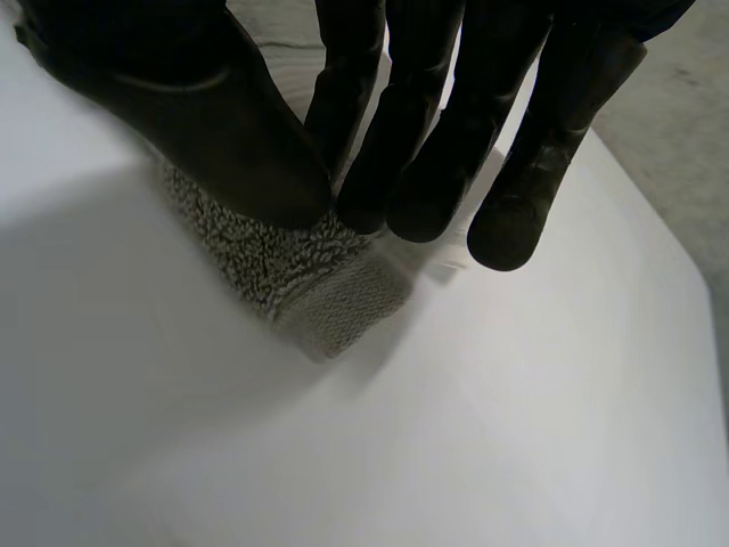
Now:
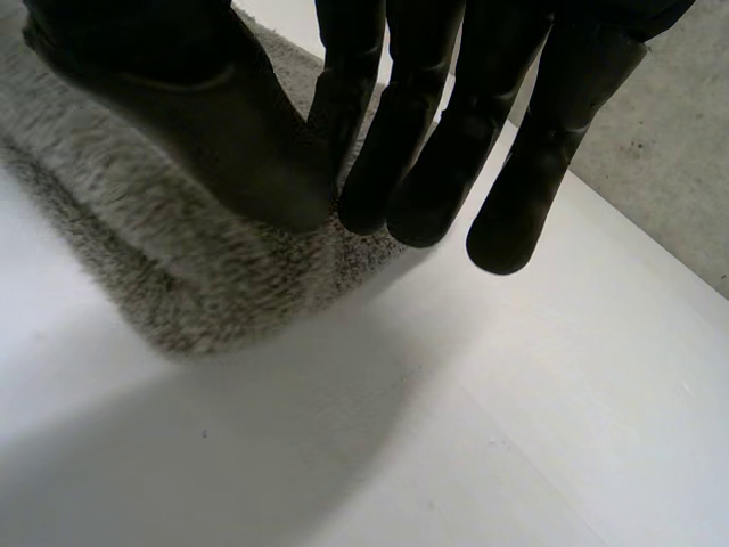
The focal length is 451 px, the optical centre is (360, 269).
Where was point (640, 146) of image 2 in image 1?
out of view
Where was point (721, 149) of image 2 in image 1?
out of view
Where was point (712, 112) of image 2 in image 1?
out of view
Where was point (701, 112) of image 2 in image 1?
out of view
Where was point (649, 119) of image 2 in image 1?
out of view
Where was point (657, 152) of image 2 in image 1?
out of view
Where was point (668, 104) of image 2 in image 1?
out of view
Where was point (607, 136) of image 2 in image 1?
out of view
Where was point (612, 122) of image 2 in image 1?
out of view
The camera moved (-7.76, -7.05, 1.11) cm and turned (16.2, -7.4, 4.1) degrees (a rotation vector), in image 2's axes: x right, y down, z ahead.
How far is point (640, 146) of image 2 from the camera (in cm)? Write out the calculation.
Same point in image 1: out of view, so can't triangulate
Depth: about 58.6 cm
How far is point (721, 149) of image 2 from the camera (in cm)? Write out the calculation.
Same point in image 1: out of view, so can't triangulate
Depth: about 53.8 cm
